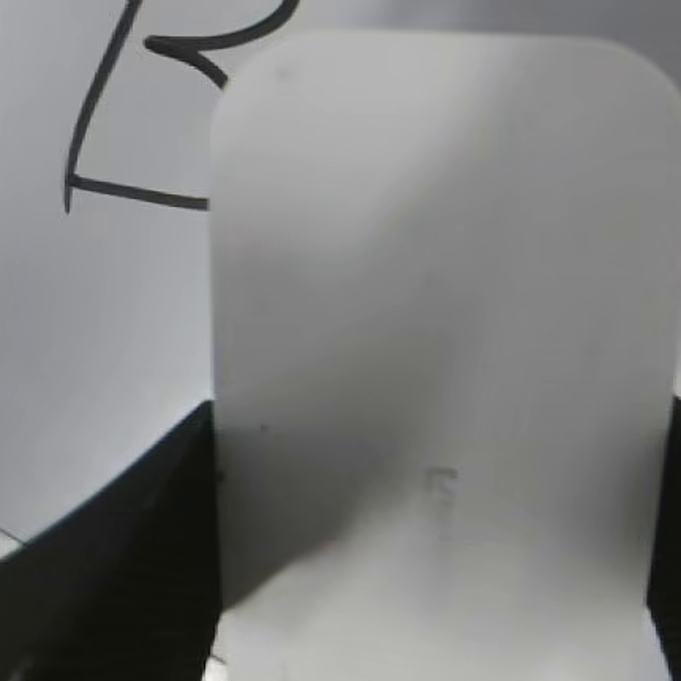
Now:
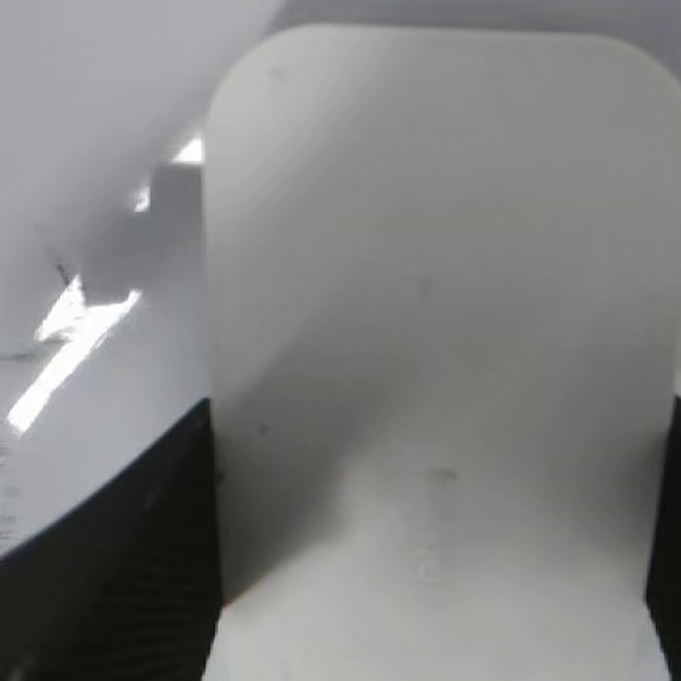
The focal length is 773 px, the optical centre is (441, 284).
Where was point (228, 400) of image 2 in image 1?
moved
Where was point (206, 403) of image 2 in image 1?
on the gripper
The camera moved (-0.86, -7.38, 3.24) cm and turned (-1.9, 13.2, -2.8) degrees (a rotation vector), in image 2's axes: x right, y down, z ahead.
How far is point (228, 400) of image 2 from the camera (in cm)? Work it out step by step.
Match in image 1: it moved, so can't triangulate
Depth ≈ 10.3 cm
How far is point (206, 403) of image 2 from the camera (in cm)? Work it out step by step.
Match in image 1: it moves with the camera, so can't triangulate
Depth ≈ 11.2 cm
